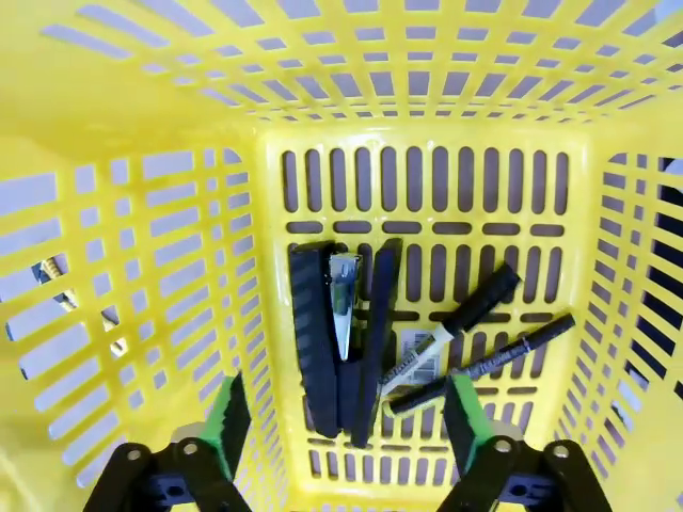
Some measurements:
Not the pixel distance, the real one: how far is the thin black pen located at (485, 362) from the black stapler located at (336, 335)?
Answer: 93mm.
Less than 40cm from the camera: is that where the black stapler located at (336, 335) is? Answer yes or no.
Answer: Yes.
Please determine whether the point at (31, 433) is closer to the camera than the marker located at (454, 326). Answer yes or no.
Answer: Yes.
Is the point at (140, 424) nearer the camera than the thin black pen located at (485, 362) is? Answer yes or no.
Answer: Yes.
